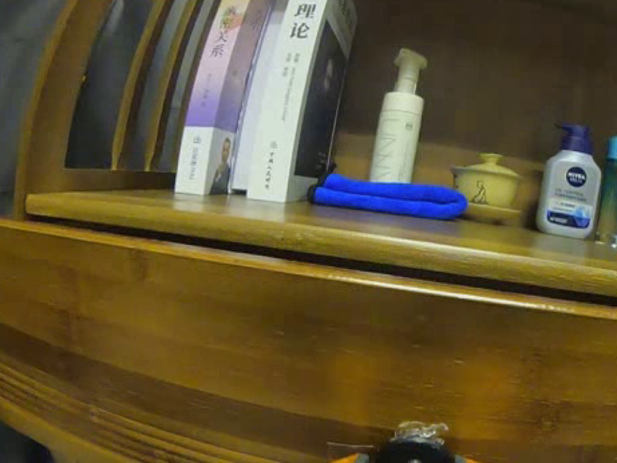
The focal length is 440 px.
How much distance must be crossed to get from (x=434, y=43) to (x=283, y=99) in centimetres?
27.1

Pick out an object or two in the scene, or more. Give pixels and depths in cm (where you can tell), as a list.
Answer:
- blue cap (569, 186): 38.4 cm
- drawer (412, 378): 14.8 cm
- table (426, 249)

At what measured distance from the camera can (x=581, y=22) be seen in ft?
1.46

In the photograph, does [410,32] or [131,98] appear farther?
[410,32]

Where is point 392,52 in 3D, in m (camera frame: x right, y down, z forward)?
(0.091, -0.262, 0.509)

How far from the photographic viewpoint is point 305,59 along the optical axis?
34.2 centimetres

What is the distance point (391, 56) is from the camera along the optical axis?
510mm

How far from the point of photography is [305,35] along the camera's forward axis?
1.116 feet

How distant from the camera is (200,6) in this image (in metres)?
0.37

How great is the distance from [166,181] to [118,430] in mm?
278

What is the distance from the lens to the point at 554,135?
1.535 feet

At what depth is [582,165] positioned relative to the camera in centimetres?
37.7

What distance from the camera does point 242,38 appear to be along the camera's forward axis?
0.36m

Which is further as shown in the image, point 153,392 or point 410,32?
point 410,32

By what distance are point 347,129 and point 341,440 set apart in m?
0.44

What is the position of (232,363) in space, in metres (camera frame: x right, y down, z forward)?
(-0.033, 0.058, 0.167)

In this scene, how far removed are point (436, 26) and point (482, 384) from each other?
1.707 feet

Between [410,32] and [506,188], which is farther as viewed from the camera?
[410,32]
